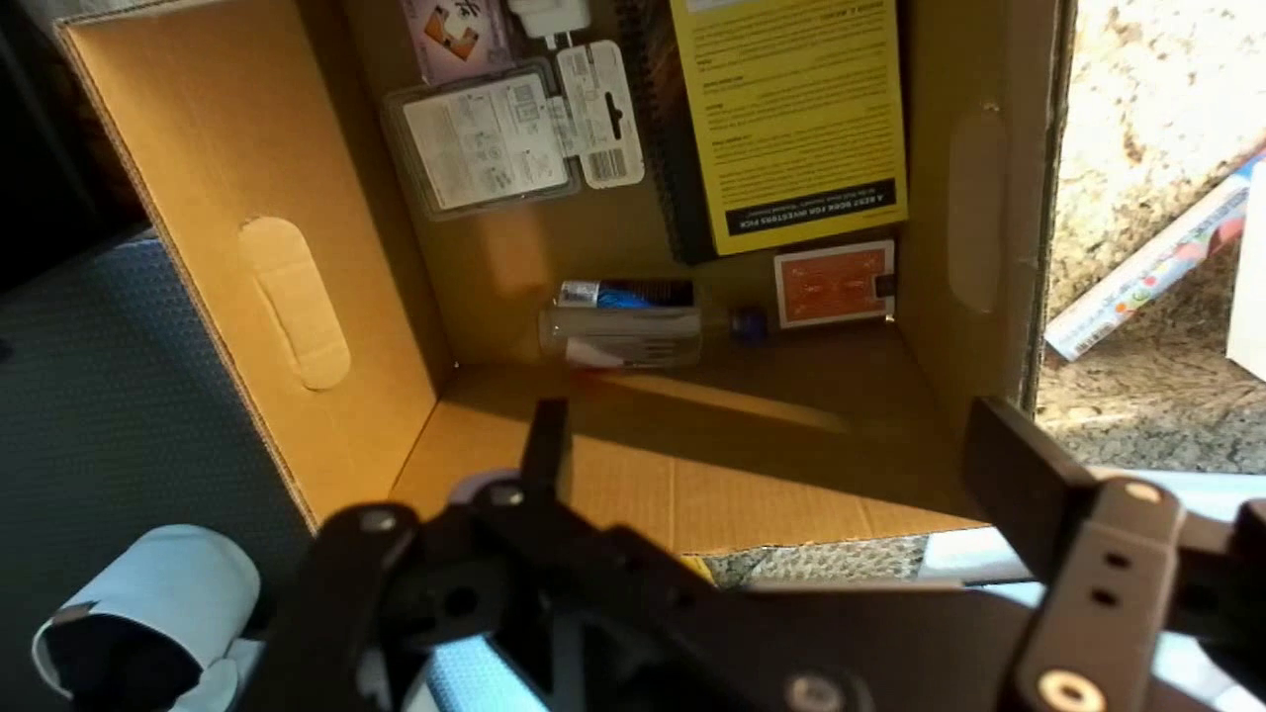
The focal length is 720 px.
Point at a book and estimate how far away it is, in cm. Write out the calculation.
Position in the image: (763, 77)
Edges: (645, 132), (901, 116)
Apparent size = sqrt((901 - 645)^2 + (132 - 116)^2) = 256 px
Physical size ≈ 17.5 cm
Distance from the camera = focal length * physical size / apparent size = 720 * 17.5 / 256 = 49.2 cm
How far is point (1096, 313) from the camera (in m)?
0.574
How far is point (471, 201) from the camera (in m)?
0.555
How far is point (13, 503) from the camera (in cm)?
188.1
